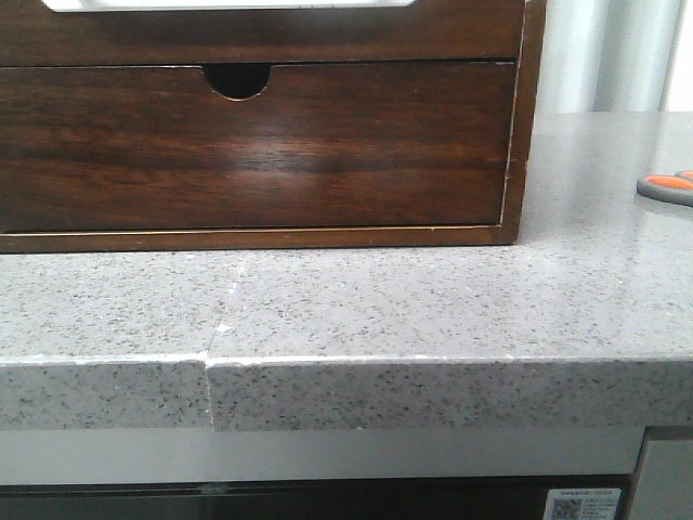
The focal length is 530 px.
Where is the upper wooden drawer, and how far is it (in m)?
(33, 35), 0.299 m
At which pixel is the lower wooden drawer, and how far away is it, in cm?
(155, 147), 32.2 cm
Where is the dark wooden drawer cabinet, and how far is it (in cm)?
(417, 124), 31.9 cm
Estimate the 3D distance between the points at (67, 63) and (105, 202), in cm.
8.2
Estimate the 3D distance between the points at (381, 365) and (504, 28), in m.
0.202
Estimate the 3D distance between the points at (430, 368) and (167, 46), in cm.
22.9
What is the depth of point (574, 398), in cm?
24.4
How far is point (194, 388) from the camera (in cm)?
24.6
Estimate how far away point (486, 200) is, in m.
0.337
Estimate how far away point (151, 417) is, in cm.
25.2
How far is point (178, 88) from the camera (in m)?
0.310
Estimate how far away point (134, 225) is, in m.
0.340
